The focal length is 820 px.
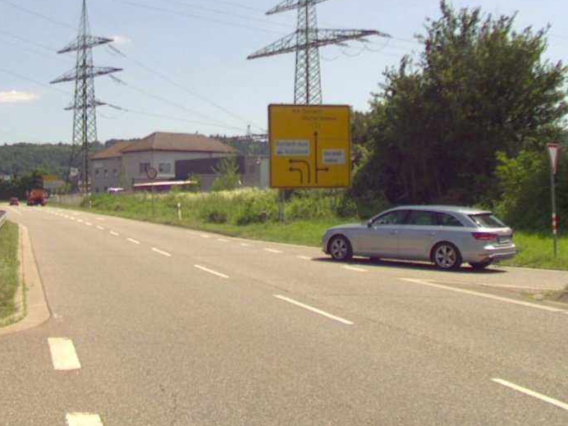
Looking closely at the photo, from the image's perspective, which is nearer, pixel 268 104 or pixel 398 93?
pixel 268 104

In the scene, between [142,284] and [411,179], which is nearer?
[142,284]

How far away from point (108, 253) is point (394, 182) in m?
22.0

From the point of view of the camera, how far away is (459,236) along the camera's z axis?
62.6 ft

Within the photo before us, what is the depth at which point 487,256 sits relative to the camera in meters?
18.8

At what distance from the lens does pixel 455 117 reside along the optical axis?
33.8 metres

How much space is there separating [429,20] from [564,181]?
12269mm

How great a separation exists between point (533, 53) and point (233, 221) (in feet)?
47.0

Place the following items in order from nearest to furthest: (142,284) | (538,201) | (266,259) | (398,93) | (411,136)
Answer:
1. (142,284)
2. (266,259)
3. (538,201)
4. (398,93)
5. (411,136)

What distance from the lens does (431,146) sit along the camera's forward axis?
1455 inches

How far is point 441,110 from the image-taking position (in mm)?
36174

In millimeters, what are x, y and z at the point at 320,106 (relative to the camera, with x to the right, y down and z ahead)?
(1448, -4316, 34587)

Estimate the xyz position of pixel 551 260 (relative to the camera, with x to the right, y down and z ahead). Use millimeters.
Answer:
(6415, 1110, 21546)

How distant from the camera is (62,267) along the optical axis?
17.1 meters

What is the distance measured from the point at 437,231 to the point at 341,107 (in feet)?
53.1

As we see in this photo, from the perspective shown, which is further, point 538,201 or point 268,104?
point 268,104

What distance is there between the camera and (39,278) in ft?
47.2

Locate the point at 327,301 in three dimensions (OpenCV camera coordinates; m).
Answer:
(0.60, 1.26, 12.30)

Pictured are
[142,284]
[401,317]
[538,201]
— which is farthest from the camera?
[538,201]

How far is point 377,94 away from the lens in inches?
1562

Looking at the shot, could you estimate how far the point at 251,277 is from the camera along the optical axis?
51.8ft

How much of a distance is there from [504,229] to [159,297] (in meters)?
9.27

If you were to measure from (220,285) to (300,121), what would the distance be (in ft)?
67.8
